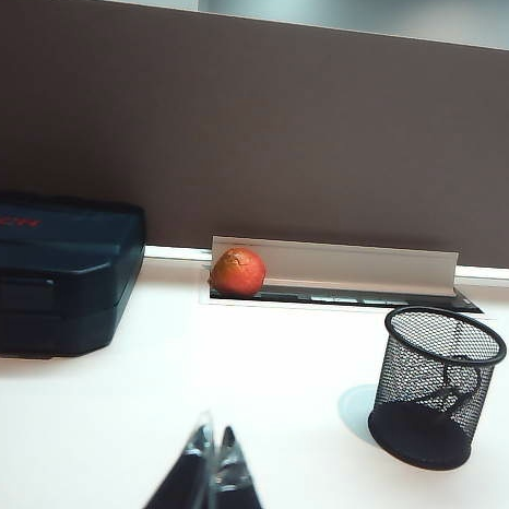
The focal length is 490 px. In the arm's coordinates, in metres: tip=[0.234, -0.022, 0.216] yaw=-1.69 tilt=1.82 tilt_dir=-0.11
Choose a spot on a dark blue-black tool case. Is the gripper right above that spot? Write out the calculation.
Dark blue-black tool case: pixel (19, 269)
Where the gripper would land: below the picture
Error right in the picture ~ -0.203 m
Error up in the picture ~ 0.337 m
Picture right, in the arm's axes = (cos(yaw), sin(yaw)) = (cos(-1.69), sin(-1.69)) = (-0.119, -0.993)
Picture up, in the arm's axes = (-sin(yaw), cos(yaw)) = (0.993, -0.119)
Move = error right * picture right + error up * picture up = -0.203 * (-0.119, -0.993) + 0.337 * (0.993, -0.119) = (0.359, 0.161) m
Target = tip + move = (0.234, -0.022) + (0.359, 0.161) = (0.593, 0.139) m
Distance to move = sqrt(0.359**2 + 0.161**2) = 0.393 m
Lined up (within 0.02 m)? 0.393 >= 0.02, so no
